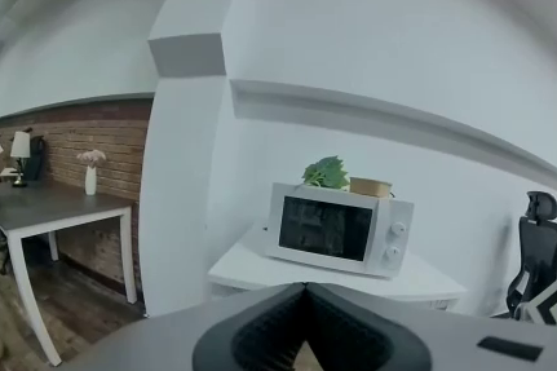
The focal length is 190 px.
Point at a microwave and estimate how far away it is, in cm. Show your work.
Location: (326, 228)
Opposite edges: (269, 219), (407, 240)
Apparent size = √((407 - 269)² + (240 - 219)²) = 140 px
Actual size ≈ 42.5 cm
Depth = focal length · actual size / apparent size = 190 · 42.5 / 140 = 57.7 cm
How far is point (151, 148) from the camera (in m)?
0.833
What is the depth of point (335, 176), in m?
0.717
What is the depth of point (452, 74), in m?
0.865
